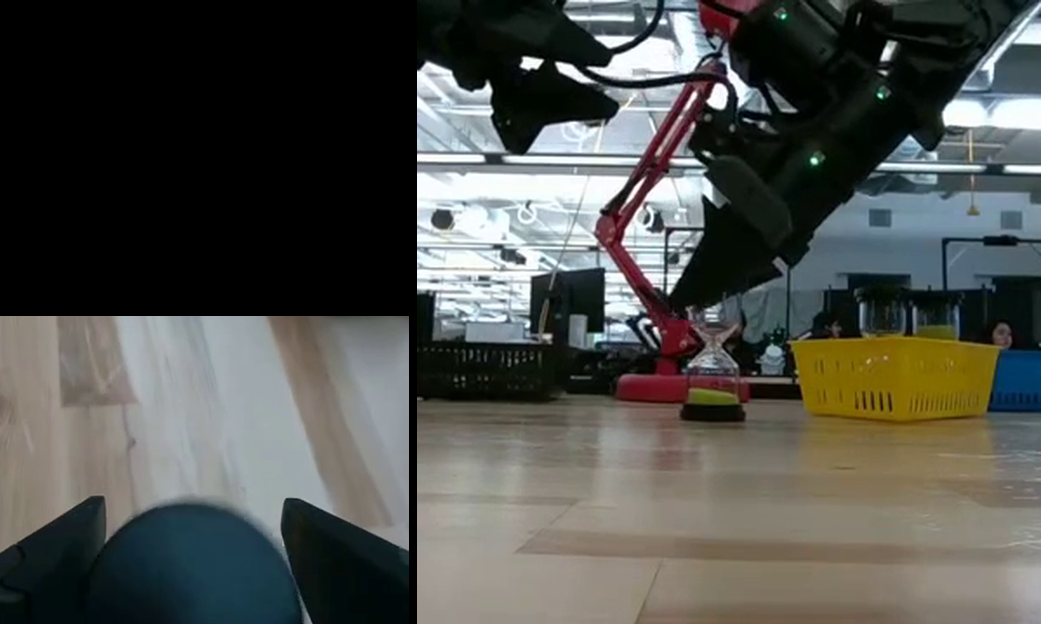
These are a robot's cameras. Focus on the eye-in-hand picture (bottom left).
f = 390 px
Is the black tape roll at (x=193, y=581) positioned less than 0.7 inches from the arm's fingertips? no
